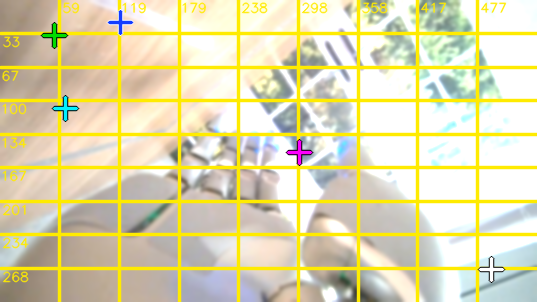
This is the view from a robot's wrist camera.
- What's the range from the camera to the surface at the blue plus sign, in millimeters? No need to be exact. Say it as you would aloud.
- one hundred eighteen millimetres
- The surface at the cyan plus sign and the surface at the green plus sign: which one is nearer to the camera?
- the surface at the green plus sign
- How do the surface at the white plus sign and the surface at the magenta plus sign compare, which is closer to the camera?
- the surface at the magenta plus sign
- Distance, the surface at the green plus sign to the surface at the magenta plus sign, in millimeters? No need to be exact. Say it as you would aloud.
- five hundred eighty millimetres
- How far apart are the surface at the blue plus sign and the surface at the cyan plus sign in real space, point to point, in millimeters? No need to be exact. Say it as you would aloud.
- eighty-seven millimetres
